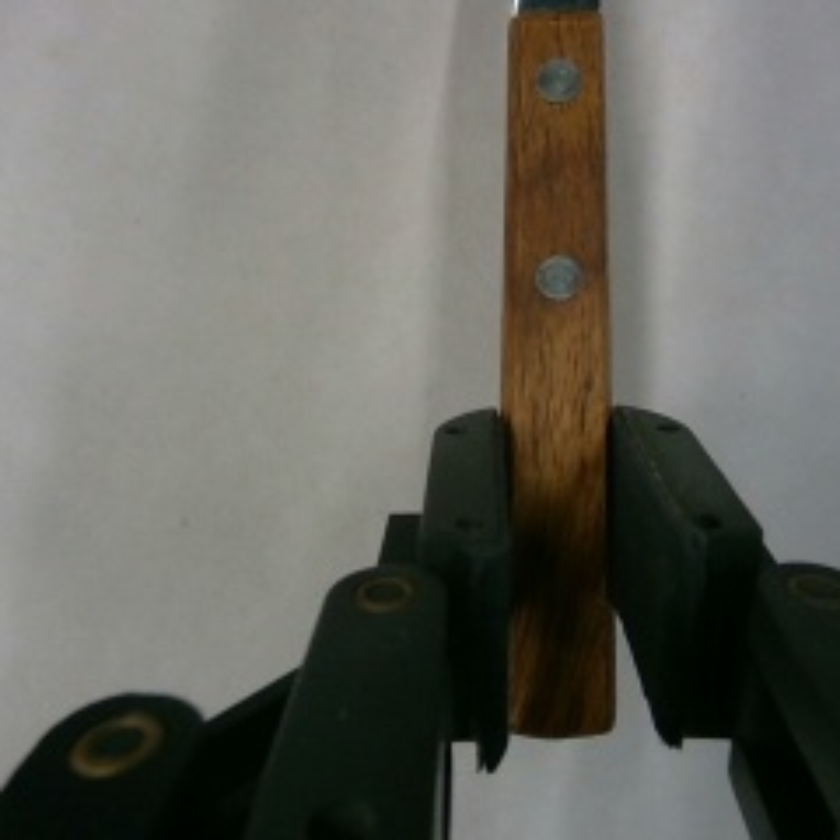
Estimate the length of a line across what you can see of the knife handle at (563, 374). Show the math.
Physical size ≈ 1.2 cm
Edges: (501, 375), (606, 374)
Size in the image = √((606 − 501)² + (375 − 374)²) = 105 px
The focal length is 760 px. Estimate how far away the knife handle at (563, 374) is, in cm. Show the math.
Distance = focal length × physical size ÷ size in the image = 760 × 1.2 ÷ 105 = 8.7 cm
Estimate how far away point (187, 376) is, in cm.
13.6
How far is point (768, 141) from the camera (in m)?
0.126
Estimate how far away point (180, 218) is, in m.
0.138
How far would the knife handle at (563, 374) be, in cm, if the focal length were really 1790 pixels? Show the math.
Distance = focal length × physical size ÷ size in the image = 1790 × 1.2 ÷ 105 = 20.5 cm
